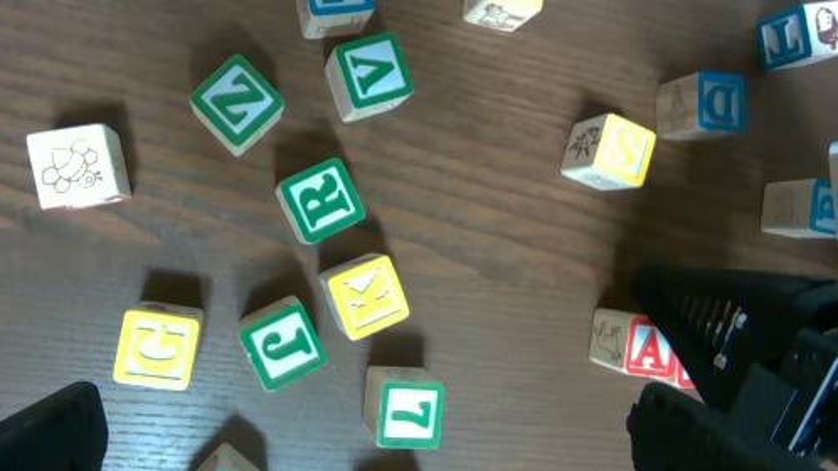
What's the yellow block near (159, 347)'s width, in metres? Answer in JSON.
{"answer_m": 0.032}
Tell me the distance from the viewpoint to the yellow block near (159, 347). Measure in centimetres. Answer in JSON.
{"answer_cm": 22.4}
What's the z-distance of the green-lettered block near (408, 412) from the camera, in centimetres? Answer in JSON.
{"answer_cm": 24.7}
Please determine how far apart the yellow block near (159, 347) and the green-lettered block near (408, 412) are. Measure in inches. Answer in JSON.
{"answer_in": 4.4}
